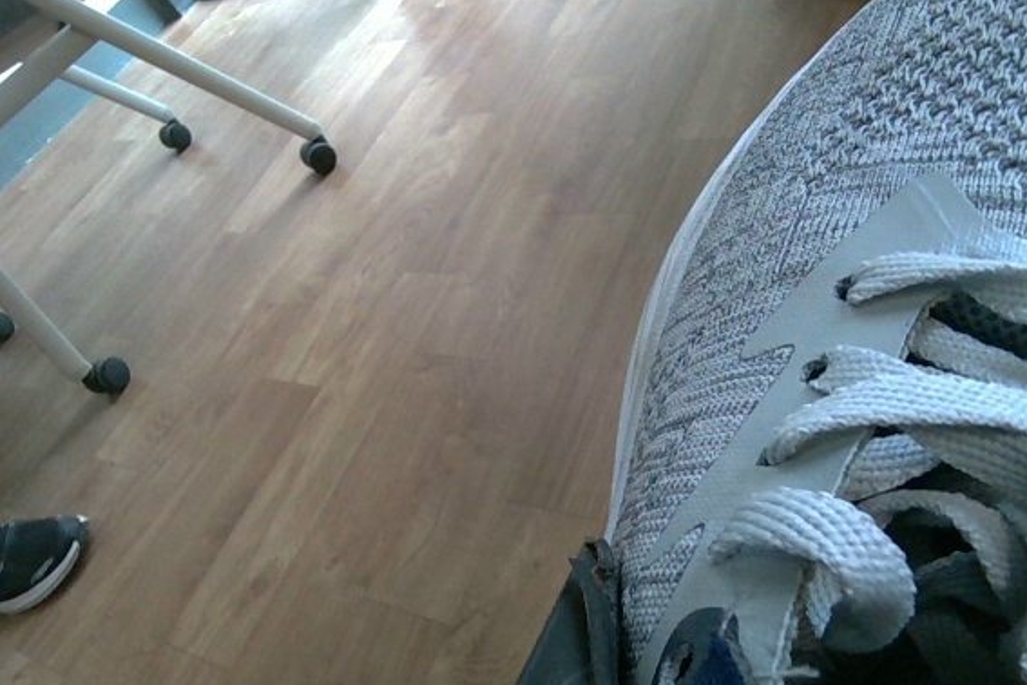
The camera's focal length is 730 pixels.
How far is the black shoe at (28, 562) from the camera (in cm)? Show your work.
Physical size ≈ 10.9 cm
Edges: (24, 518), (33, 607)
Size in the image = sqrt((33 - 24)^2 + (607 - 518)^2) = 89 px
Depth = focal length * physical size / size in the image = 730 * 10.9 / 89 = 89.4 cm
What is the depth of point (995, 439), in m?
0.074
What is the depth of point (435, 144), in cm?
116.1
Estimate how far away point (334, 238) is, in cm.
110.3
